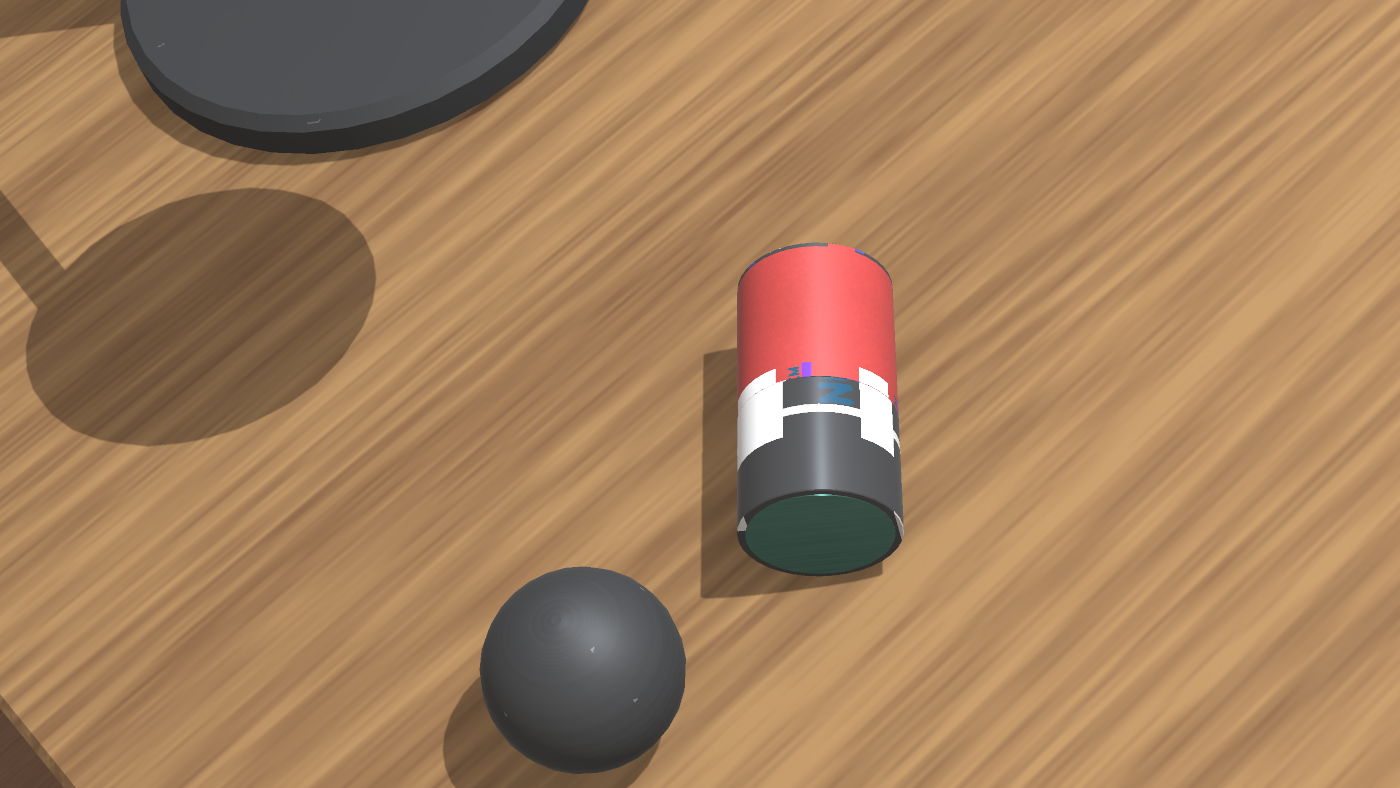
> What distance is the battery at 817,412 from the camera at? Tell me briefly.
It's roughly 45.8 cm from the lens.
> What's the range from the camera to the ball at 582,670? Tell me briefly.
That's 43.2 cm.
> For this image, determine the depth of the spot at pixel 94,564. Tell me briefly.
Somewhere near 51.7 cm.
